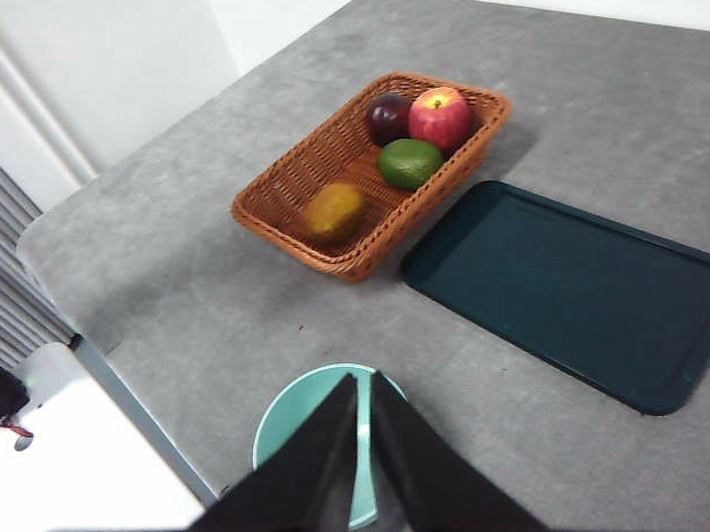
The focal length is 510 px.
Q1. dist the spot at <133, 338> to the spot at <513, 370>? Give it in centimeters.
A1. 38.8

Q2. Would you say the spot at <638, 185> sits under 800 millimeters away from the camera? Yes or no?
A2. yes

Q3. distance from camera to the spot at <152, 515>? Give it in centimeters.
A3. 42.1

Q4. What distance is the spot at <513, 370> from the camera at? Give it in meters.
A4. 0.424

